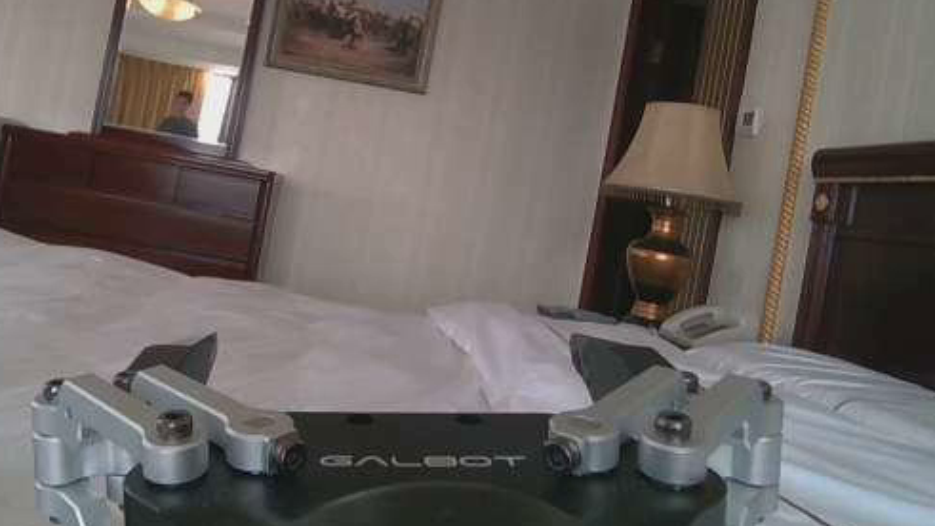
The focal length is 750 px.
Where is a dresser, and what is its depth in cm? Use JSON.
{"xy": [138, 199], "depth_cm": 316.4}
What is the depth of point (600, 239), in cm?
361.2
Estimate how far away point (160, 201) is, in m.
3.169
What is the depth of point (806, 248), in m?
2.039
